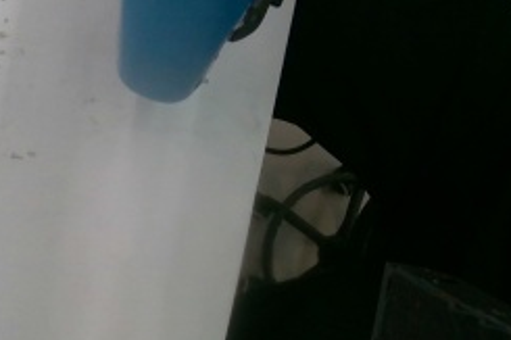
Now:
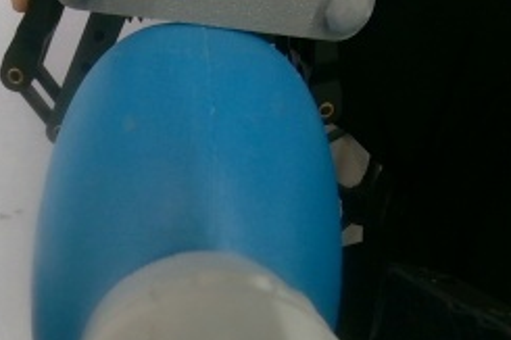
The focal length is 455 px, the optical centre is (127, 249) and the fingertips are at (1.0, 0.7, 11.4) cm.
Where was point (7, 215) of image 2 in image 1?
[19, 156]
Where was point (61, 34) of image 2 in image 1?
out of view
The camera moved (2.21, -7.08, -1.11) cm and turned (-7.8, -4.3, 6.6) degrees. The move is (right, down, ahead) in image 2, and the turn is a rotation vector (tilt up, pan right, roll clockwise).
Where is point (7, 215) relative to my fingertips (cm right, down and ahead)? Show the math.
Match in image 1: (19, 156)
Lens distortion: small
With the camera's turn undone = (19, 156) rotated by (7.8, 4.3, -6.6) degrees = (38, 103)
Parallax in y = 103 - 215 = -112 px
Pixels from centre = 103 - 249 = -146 px
Depth = (focal length * move down - pixels from centre * move ahead) / parallax = (455 * (-7.08) - (-146) * (-1.11)) / (-112) = (-3221.4 - 162.06) / (-112) = -3383.46 / (-112) = 30.2 cm
Right of the camera = (x - centre x) * depth / focal length = (7 - 127) * 30.2 / 455 = -8.0 cm
Down from the camera = (y - centre y) * depth / focal length = (215 - 249) * 30.2 / 455 = -2.3 cm
From the fingertips = (right, down, depth) - fingertips = (-8.0, -2.3, 30.2) - (1.0, 0.7, 11.4) = (-9.0, -3.0, 18.8) cm
Between the fingers? no
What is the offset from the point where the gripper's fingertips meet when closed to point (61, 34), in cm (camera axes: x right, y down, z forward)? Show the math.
Match in image 1: out of view, so can't triangulate
Depth ~ 27.8 cm
Right of the camera = (x - centre x) * depth / focal length = (61 - 127) * 27.8 / 455 = -4.0 cm
Down from the camera = (y - centre y) * depth / focal length = (34 - 249) * 27.8 / 455 = -13.1 cm
From the fingertips = (right, down, depth) - fingertips = (-4.0, -13.1, 27.8) - (1.0, 0.7, 11.4) = (-5.0, -13.8, 16.4) cm
Between the fingers? no
